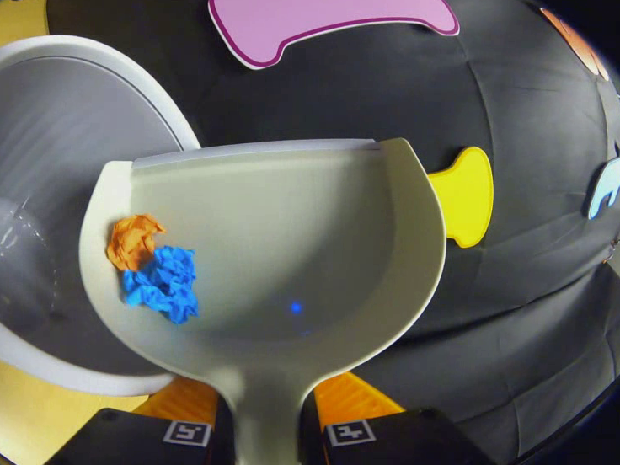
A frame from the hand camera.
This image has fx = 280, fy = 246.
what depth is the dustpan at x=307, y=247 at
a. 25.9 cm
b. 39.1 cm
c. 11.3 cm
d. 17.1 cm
d
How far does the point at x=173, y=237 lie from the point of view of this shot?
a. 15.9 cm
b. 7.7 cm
a
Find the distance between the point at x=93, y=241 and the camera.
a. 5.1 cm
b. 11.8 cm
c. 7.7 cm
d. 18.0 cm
b
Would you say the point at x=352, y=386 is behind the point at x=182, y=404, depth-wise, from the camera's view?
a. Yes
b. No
a
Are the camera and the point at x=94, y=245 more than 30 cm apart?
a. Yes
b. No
b
